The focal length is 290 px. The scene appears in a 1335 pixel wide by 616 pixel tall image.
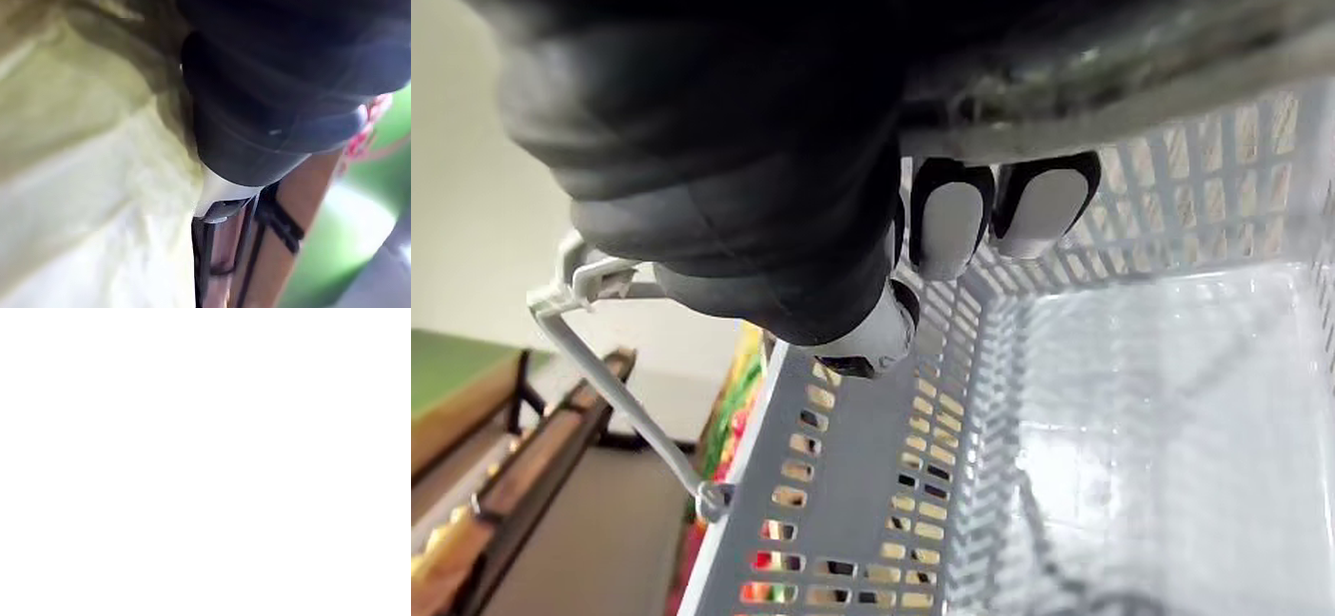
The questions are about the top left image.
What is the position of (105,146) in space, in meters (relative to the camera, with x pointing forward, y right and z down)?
(0.089, -0.031, -0.003)

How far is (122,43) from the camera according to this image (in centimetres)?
10.8

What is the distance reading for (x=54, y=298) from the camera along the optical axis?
73 mm

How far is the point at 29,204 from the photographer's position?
7.5 centimetres

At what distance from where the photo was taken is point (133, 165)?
101 millimetres

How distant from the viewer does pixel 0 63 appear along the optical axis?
8.4cm

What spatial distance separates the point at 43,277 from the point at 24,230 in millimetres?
12

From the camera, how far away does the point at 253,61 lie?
0.275 feet

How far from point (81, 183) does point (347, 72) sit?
0.266ft

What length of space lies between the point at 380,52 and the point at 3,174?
4.14 inches

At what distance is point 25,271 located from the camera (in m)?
0.070

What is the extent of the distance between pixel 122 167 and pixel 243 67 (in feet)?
0.166

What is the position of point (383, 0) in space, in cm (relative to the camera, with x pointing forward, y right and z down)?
(6.5, 4.1, -3.6)

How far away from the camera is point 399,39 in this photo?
0.077 meters

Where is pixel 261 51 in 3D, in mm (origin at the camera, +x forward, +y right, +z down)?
(80, 16, -29)

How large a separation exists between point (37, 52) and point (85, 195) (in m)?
0.051

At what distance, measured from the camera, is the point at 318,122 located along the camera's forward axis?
0.325 ft
